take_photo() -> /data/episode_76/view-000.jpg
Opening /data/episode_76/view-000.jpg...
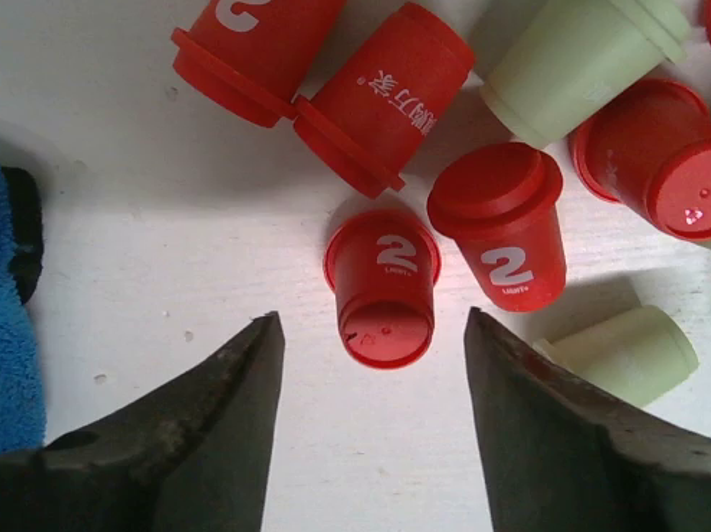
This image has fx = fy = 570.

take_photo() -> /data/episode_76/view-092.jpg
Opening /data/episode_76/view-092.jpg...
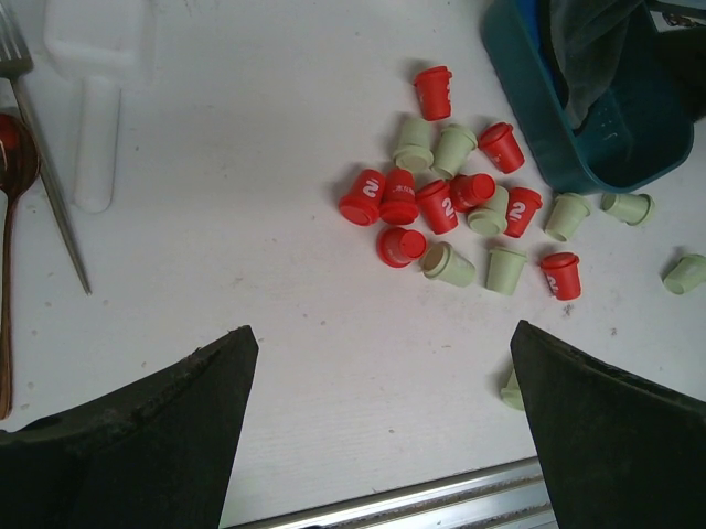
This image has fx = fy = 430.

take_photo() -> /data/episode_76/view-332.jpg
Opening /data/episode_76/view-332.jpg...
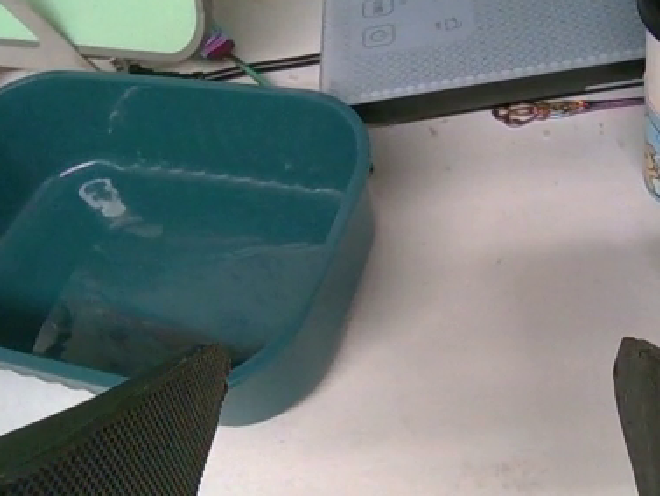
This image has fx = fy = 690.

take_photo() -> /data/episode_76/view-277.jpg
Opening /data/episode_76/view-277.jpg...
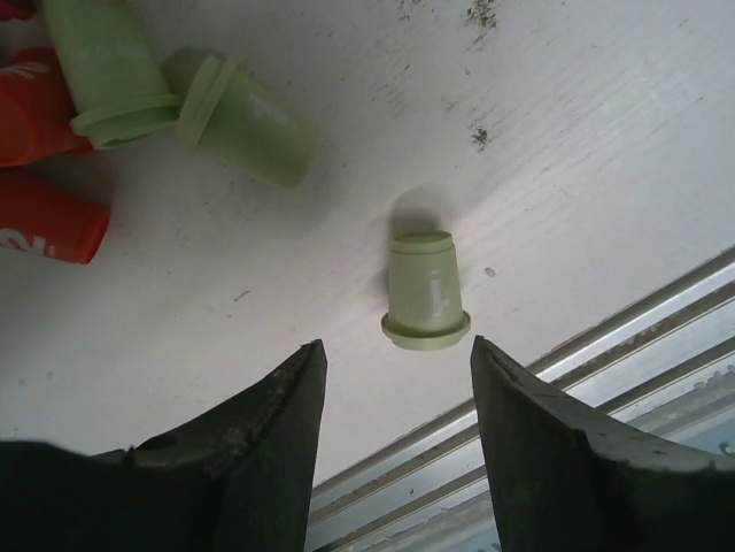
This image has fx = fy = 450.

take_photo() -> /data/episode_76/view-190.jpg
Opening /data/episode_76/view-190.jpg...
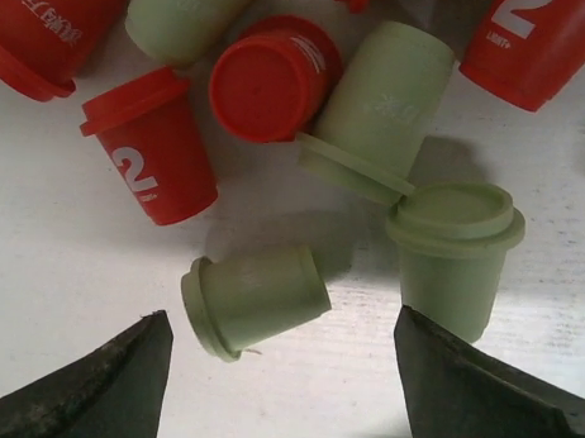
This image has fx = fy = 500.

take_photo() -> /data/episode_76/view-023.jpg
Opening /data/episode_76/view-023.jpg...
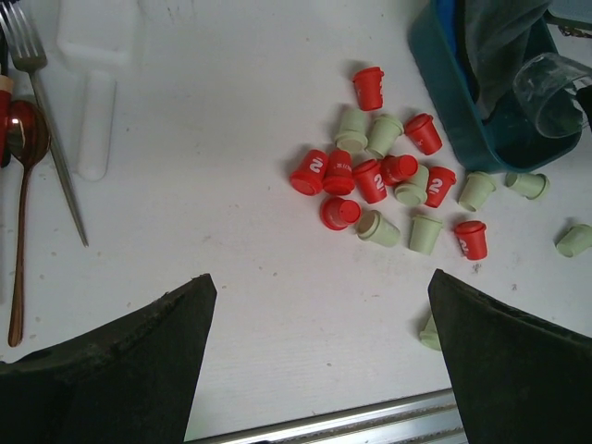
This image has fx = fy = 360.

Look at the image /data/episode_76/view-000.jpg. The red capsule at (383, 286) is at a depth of 149 millimetres.
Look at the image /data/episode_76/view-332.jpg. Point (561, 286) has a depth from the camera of 315 millimetres.
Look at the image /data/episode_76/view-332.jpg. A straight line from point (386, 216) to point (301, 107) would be 71 millimetres long.
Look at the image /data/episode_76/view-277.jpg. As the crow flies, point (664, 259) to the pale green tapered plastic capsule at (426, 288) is 107 millimetres.
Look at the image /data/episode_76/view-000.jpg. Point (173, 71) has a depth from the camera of 159 millimetres.
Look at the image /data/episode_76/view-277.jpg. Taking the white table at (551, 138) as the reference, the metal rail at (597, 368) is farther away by 52 millimetres.
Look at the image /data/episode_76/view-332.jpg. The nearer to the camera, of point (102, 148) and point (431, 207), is point (431, 207).
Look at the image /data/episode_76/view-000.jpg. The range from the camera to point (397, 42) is 133 millimetres.
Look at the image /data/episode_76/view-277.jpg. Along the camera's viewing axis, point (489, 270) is 197 millimetres out.
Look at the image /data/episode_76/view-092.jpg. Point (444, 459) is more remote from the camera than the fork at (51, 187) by 80 millimetres.
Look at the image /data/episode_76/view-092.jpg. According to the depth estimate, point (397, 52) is 419 millimetres from the camera.
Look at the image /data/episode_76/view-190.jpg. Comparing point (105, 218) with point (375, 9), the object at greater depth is point (105, 218).
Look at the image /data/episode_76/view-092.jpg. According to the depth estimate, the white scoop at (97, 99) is 324 millimetres from the camera.
